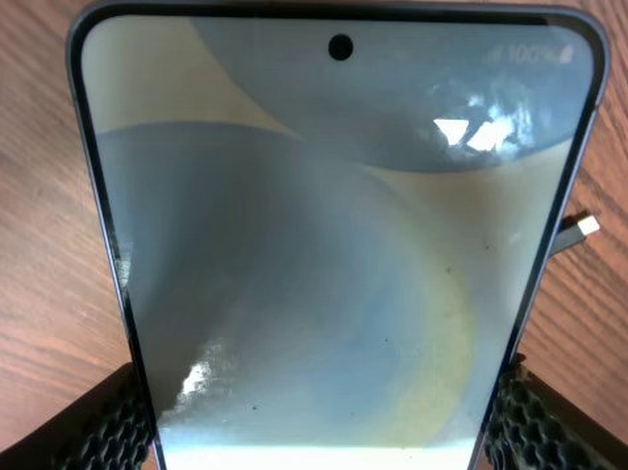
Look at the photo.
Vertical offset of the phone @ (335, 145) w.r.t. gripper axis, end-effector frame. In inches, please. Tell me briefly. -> Roughly 2.2 in up.
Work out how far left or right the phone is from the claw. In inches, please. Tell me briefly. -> Estimate: 0.2 in right.
